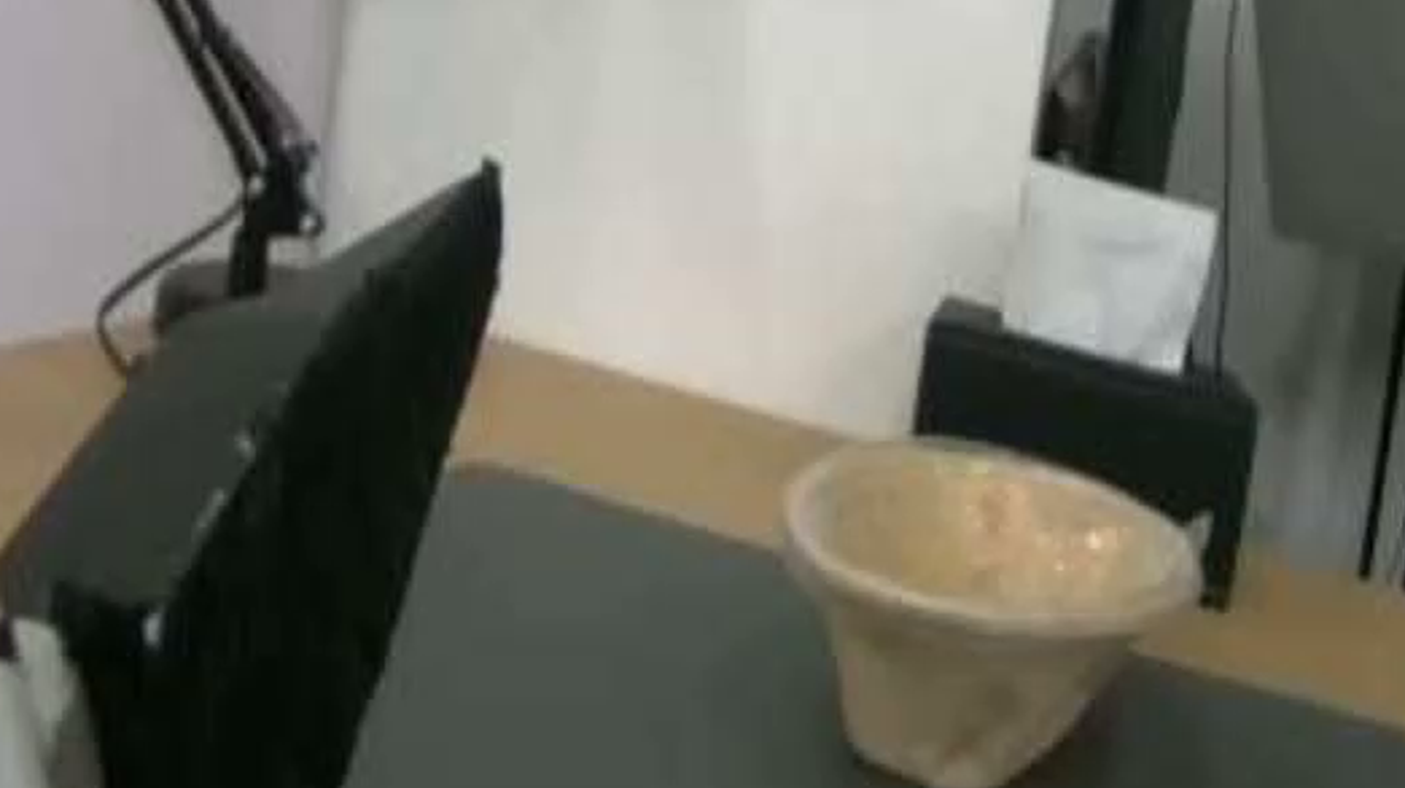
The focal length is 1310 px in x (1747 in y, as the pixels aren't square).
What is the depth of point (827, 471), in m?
0.526
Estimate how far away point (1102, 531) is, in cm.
58.0
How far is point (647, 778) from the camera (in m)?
0.438
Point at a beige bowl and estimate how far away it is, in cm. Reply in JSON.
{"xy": [1005, 619], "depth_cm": 42.6}
